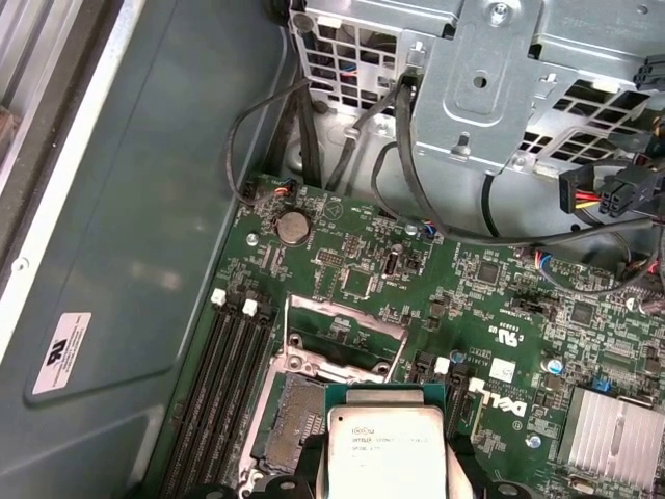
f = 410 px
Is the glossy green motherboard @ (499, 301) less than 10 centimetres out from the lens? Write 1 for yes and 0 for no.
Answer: 0
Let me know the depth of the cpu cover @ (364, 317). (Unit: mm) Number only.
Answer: 201
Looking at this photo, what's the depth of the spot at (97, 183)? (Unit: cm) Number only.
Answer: 14.8
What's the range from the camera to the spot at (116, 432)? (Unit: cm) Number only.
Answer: 21.6
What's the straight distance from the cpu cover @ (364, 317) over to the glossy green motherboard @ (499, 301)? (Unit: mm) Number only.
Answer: 91
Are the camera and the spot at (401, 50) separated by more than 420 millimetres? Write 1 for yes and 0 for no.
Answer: 0
